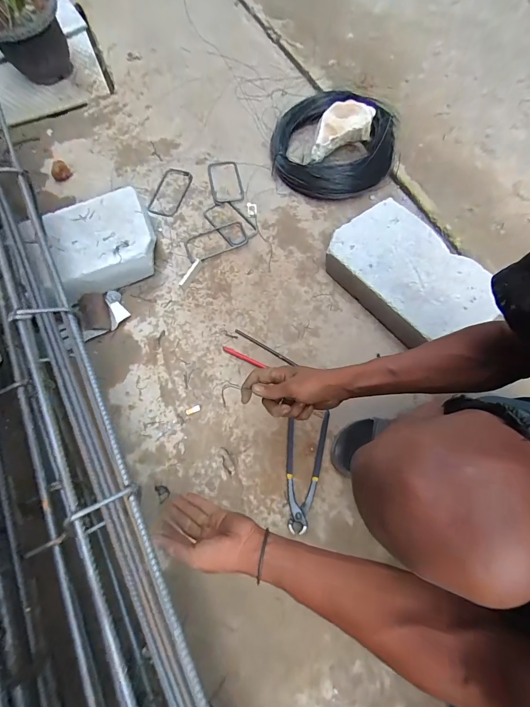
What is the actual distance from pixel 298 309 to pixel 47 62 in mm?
979

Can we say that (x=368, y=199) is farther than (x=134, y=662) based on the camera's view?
Yes

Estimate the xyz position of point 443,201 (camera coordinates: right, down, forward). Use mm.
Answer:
(430, -362, 746)

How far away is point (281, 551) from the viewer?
36.9 cm

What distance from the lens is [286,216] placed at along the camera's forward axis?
30.12 inches

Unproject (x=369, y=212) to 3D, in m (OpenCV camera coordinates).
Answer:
(0.221, -0.292, 0.658)

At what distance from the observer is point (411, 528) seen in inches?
7.03

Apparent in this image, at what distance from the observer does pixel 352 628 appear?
301 millimetres

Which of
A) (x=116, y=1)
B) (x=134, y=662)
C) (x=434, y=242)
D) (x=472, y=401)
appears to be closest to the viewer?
(x=472, y=401)

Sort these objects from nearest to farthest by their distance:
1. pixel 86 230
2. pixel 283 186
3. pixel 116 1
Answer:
pixel 86 230
pixel 283 186
pixel 116 1

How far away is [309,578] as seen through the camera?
343mm

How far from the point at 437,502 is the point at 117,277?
0.703 m

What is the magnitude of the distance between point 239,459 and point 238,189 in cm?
63.5

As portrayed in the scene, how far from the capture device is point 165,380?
2.123 ft

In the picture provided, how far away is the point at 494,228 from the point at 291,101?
0.623 meters

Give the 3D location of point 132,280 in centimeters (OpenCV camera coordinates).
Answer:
(-28.6, -15.7, 71.6)

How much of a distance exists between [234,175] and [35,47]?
62.9cm

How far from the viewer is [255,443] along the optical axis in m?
0.592

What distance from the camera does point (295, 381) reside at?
1.414 feet

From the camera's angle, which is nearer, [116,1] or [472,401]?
[472,401]

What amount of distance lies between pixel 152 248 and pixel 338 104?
539 millimetres

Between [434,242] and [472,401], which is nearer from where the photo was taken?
[472,401]

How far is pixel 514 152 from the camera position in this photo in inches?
30.09
